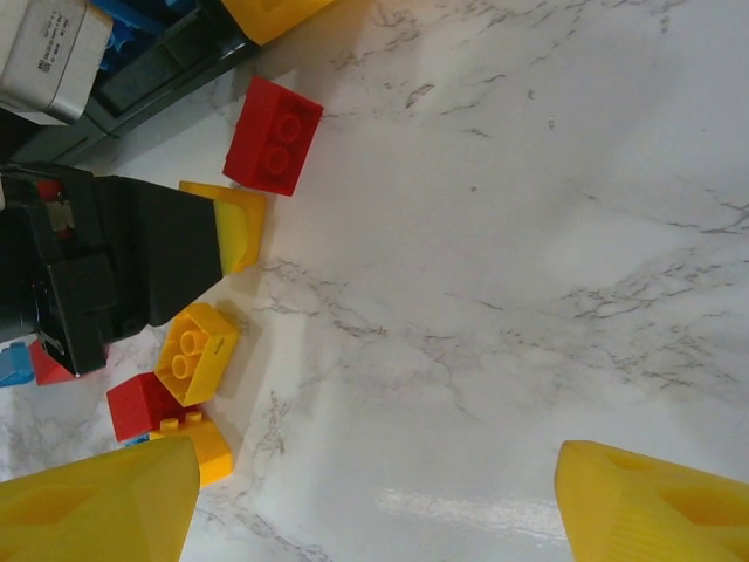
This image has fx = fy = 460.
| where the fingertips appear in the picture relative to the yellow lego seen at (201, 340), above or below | below |
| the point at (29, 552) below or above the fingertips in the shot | below |
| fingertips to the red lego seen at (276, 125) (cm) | 16.7 |
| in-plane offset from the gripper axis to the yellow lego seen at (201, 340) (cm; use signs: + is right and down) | -9.6, 6.0 |
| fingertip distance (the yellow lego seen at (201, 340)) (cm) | 18.3 |
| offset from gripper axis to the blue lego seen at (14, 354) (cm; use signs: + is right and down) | -27.8, 12.2 |
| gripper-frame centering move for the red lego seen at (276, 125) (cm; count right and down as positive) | -4.7, -5.0 |
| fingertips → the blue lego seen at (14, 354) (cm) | 37.7 |
